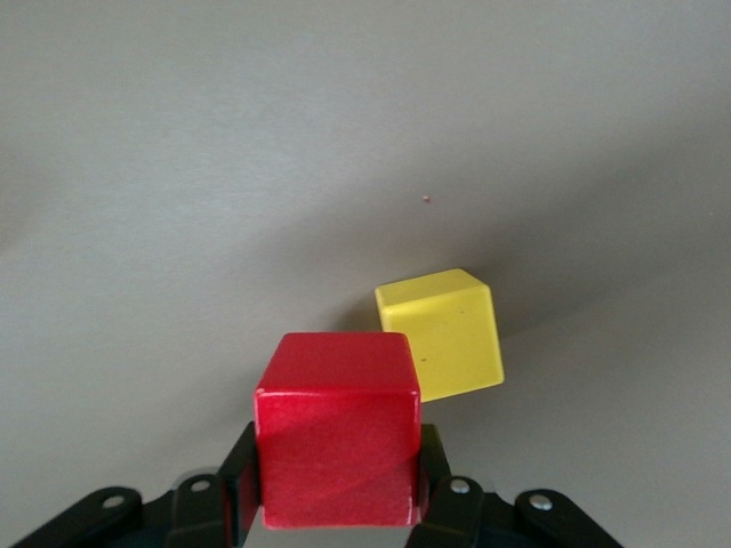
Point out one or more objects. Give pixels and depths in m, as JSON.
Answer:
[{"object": "yellow cube", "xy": [441, 335], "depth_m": 0.211}, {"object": "red block", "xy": [334, 427], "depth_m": 0.134}]

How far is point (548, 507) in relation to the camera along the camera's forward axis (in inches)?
4.06

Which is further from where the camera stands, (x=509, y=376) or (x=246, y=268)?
(x=509, y=376)

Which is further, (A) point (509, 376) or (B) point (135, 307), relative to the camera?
(A) point (509, 376)

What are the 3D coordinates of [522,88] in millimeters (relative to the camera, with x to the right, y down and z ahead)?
(81, -100, 231)

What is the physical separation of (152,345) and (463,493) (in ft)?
0.65

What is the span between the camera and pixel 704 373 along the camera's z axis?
0.898 feet

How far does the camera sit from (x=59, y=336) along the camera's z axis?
0.24 metres

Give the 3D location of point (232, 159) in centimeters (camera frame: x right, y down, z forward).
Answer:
(-7.1, -6.2, 22.8)

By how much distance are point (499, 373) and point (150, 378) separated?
190 millimetres

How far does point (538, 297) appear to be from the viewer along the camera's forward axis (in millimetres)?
255

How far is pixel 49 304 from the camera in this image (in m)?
0.24

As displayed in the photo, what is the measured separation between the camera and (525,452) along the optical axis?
0.27 metres

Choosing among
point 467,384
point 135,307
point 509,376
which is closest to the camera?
point 467,384

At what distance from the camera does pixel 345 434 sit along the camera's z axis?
0.13 meters

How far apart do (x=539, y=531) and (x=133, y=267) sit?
22.4 cm

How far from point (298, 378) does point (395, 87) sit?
0.16 m

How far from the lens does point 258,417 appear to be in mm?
134
